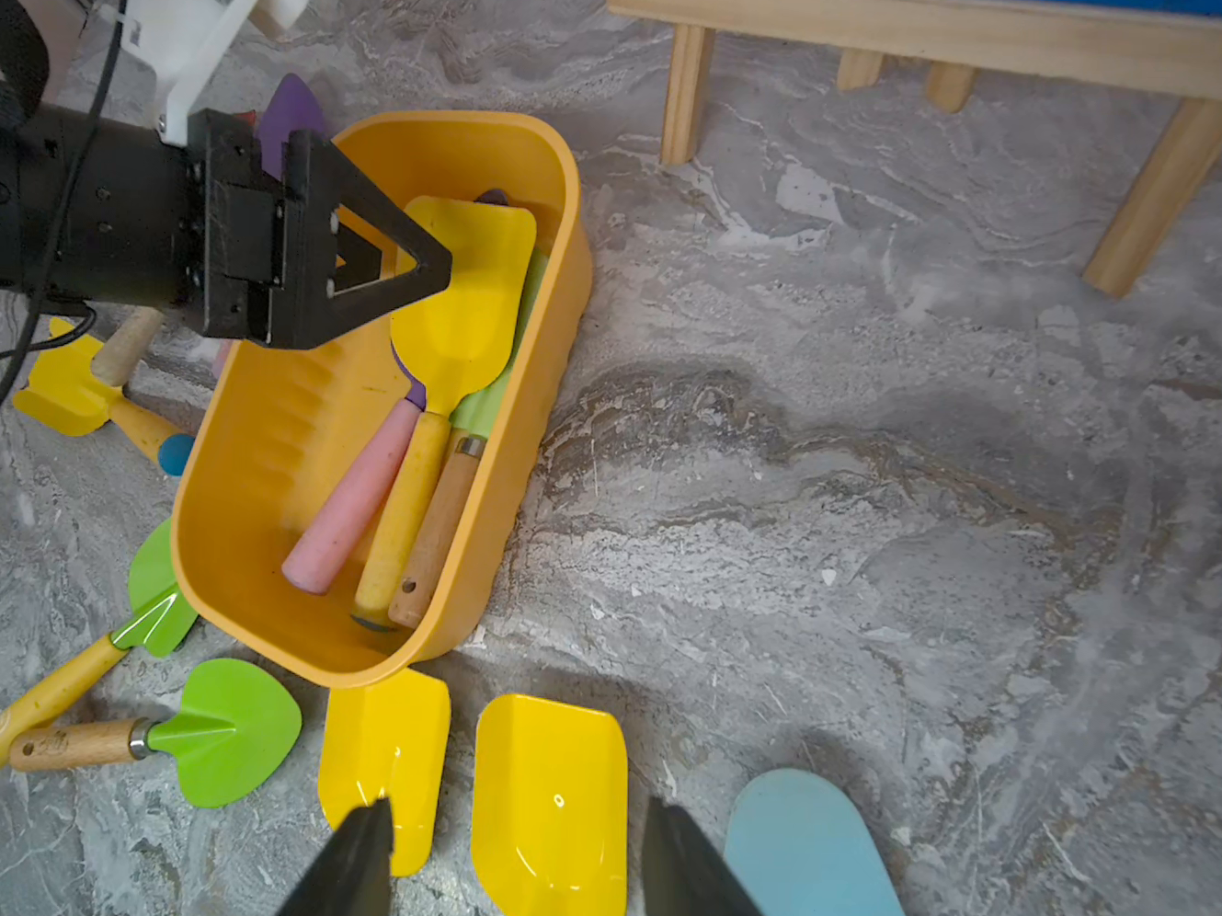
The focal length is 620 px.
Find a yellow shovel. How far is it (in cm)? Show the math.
Pixel: (553, 783)
Opposite edges: (476, 869), (625, 871)
Apparent size = √((625 − 476)² + (871 − 869)²) = 149 px
Actual size ≈ 6.4 cm
Depth = focal length × actual size ÷ apparent size = 620 × 6.4 ÷ 149 = 26.6 cm
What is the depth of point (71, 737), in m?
0.354
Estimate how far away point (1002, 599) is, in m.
0.223
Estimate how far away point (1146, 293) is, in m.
0.225
